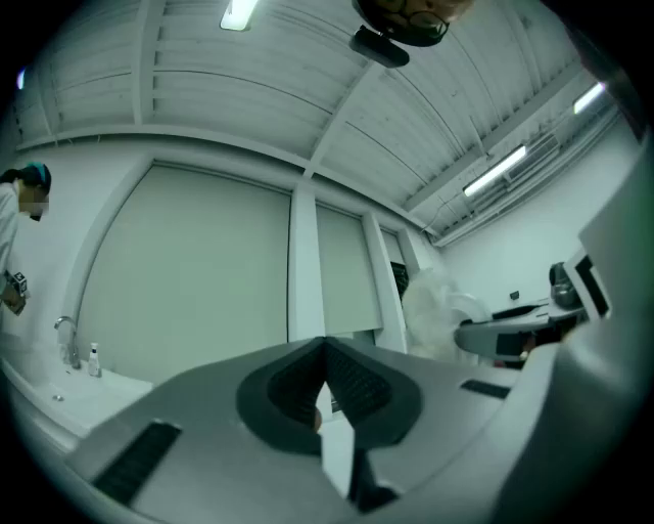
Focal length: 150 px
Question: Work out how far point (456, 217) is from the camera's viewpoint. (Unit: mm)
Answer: 2720 millimetres

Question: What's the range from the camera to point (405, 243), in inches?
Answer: 99.6 inches

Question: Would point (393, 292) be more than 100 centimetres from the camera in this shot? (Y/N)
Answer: Y

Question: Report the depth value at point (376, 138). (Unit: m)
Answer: 1.439 metres

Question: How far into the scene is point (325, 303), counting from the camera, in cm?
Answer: 132.6 centimetres

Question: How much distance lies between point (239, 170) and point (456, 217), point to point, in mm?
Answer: 3956 millimetres

